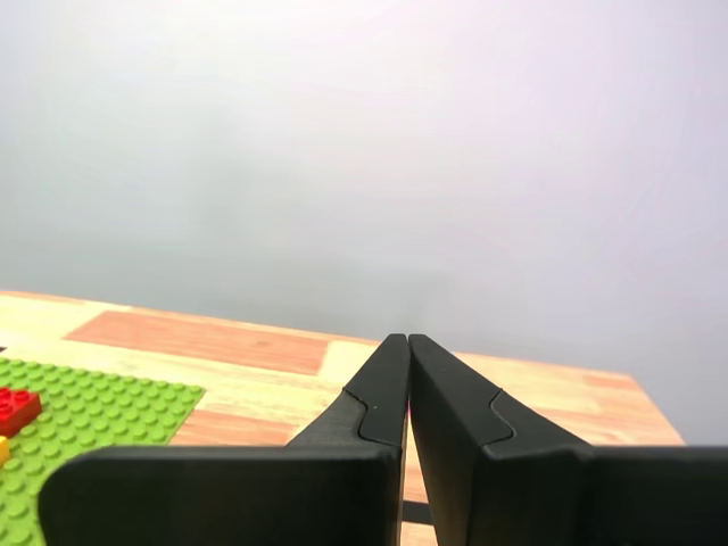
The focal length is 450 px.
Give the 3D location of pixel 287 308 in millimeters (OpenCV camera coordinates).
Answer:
(-209, 89, 1114)

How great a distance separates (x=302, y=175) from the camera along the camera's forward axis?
1.005 metres

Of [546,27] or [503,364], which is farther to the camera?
[546,27]

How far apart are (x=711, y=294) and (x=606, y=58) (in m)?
0.562

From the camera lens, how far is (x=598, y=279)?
100.3 centimetres

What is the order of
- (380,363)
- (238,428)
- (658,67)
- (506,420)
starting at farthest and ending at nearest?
1. (658,67)
2. (238,428)
3. (380,363)
4. (506,420)

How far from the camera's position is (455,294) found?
1.057m

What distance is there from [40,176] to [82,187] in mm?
108

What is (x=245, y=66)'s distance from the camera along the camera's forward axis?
942mm

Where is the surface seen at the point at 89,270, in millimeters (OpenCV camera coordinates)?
(-720, -7, 1136)

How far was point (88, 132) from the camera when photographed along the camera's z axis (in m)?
1.023

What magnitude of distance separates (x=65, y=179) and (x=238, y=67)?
513 mm

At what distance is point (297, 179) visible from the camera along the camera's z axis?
1008 millimetres

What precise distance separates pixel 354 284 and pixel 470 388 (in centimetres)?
100.3

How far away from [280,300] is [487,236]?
20.38 inches

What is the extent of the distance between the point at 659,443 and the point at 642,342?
0.714 metres

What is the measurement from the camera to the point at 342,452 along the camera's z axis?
0.035m

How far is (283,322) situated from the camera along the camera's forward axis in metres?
1.125

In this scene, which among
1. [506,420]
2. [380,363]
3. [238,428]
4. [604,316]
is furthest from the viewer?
[604,316]

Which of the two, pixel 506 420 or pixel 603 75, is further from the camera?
pixel 603 75

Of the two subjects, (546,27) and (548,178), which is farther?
(548,178)

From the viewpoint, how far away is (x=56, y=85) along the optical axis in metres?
0.997

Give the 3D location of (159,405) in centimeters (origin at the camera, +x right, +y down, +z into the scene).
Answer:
(-18.7, 11.7, 39.5)
